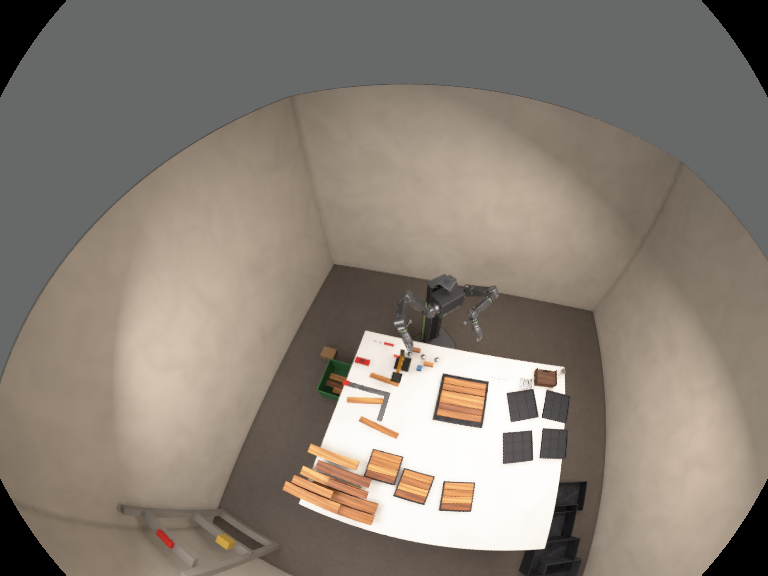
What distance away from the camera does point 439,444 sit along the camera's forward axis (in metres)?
1.821

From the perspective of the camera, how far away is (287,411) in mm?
2762

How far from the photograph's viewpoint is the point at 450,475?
5.372ft

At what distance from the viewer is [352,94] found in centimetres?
211.7

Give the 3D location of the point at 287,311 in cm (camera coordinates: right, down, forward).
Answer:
(-126.1, 30.7, 320.9)

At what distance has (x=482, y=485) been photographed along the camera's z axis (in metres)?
1.541

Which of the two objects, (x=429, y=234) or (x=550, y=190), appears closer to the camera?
(x=550, y=190)

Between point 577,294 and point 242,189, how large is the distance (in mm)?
4525

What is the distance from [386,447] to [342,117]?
322.6 centimetres

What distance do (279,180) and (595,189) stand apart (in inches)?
137.71

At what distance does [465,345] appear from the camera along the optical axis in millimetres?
3192

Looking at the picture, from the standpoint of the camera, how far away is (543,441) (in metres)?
1.674

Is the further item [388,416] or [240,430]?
[240,430]

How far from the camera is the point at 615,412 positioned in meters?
2.054

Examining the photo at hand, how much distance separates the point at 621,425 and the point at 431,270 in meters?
3.476

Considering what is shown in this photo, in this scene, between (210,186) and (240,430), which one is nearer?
(210,186)

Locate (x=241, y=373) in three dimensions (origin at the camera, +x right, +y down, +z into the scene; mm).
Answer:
(-1568, 941, 2438)

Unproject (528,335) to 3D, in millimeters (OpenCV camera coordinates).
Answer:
(2015, 662, 3176)

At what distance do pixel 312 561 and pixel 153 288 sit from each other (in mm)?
3053

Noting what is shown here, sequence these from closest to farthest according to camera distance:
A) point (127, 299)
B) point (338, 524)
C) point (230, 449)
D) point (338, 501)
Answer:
point (127, 299)
point (338, 501)
point (338, 524)
point (230, 449)

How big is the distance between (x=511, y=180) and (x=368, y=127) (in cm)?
162.5

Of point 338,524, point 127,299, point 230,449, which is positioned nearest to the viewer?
point 127,299

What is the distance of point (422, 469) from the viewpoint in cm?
169.6
